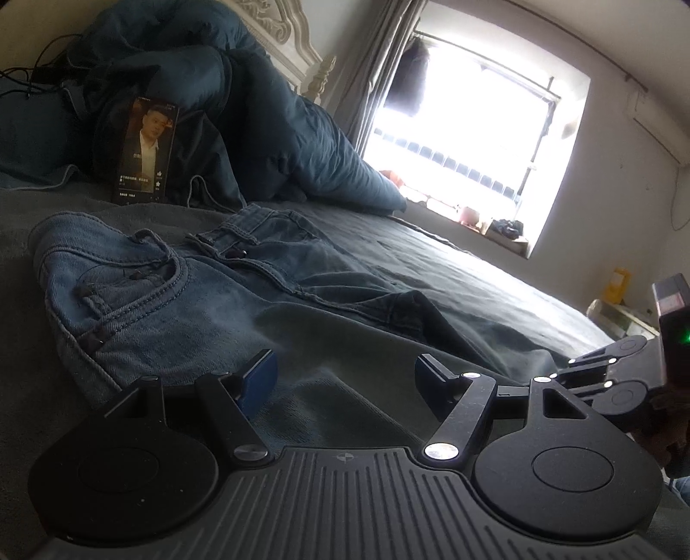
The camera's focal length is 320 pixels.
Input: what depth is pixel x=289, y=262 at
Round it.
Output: 11 inches.
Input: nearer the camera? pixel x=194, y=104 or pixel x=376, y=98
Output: Pixel x=194, y=104.
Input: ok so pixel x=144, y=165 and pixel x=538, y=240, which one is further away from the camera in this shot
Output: Pixel x=538, y=240.
